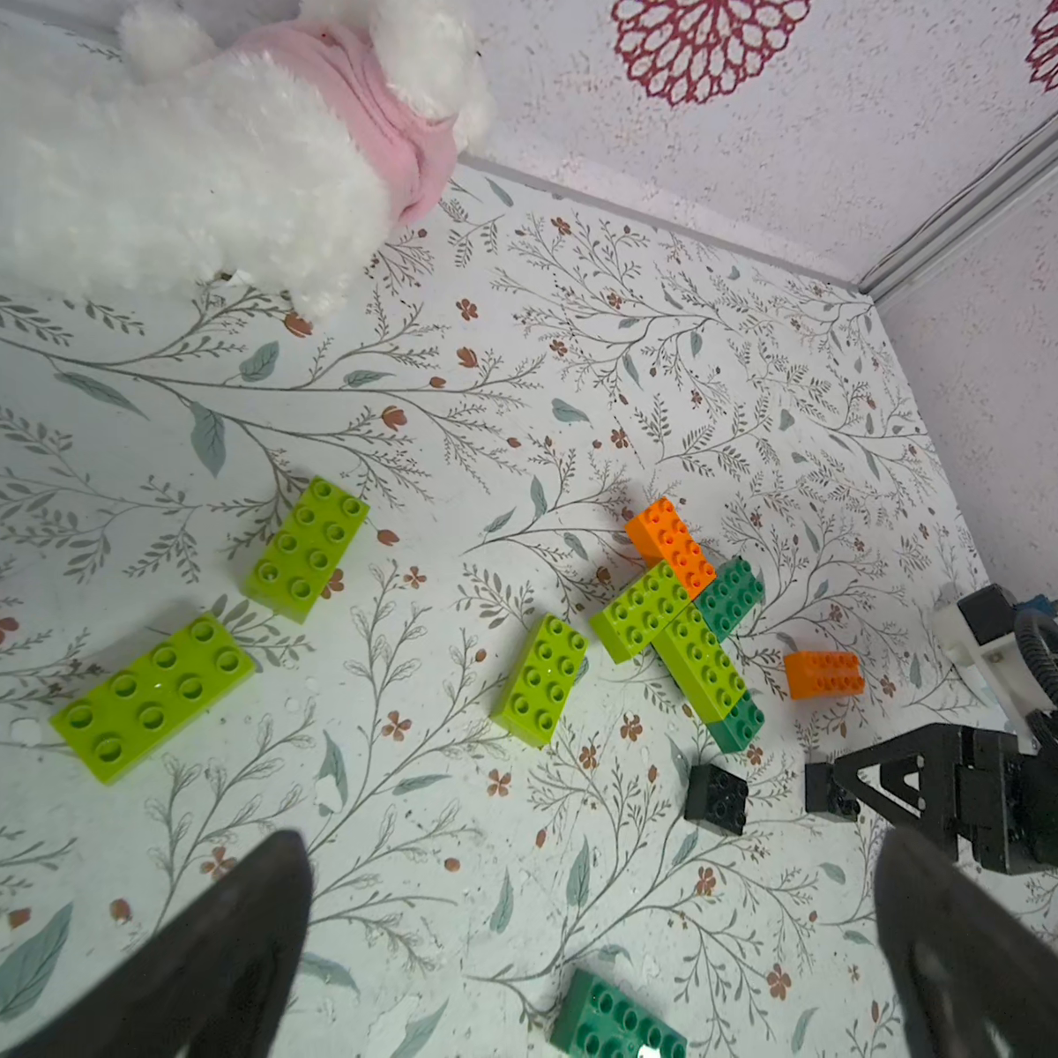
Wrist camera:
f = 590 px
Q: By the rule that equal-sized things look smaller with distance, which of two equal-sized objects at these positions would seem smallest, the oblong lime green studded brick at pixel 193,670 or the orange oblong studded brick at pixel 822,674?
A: the orange oblong studded brick
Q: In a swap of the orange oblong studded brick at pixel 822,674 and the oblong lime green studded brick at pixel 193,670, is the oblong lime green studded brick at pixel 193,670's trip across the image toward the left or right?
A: right
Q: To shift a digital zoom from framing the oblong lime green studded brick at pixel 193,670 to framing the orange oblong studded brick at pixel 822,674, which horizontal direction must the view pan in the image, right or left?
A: right
